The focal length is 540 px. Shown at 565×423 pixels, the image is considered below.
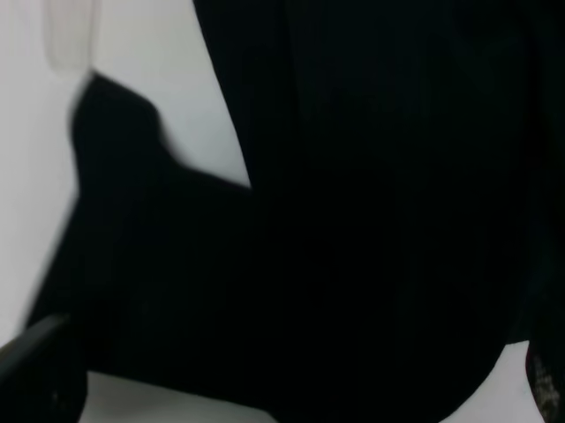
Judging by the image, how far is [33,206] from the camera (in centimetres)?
15.5

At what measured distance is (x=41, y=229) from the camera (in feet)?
0.512

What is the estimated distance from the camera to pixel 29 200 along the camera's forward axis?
6.11 inches

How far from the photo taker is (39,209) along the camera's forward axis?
0.511 feet

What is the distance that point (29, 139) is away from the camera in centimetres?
15.4

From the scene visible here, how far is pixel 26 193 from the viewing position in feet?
0.508

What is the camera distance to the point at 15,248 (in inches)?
6.14

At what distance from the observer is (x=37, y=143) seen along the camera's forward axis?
0.154 metres
